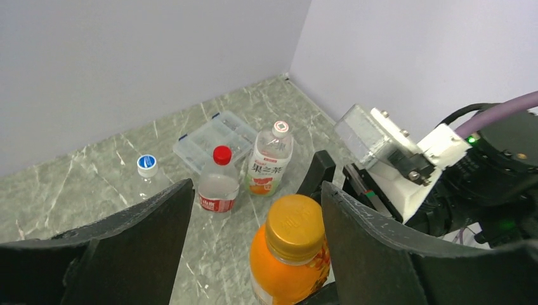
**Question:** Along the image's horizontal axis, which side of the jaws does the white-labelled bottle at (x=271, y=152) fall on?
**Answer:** right

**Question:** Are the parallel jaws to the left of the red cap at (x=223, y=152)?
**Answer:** no

